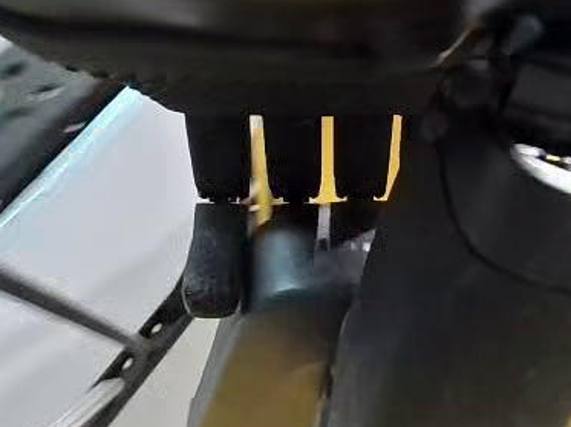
Q: What's the depth to point column 314, row 358 in inches? No need to be exact. Write numbers in words.
A: four inches
Q: Check: point column 349, row 100 nearer than 1.7 inches to camera? Write 1 for yes and 0 for no.
A: 0
Q: What's the as-the-crow-flies distance from point column 314, row 358 to point column 492, row 280 in inches? No need to be exact. Write numbers in words.
A: two inches
Q: Quick one: how much further out is point column 204, row 211 than point column 133, row 54 in inches? No need to be exact. Write numbers in words.
A: three inches
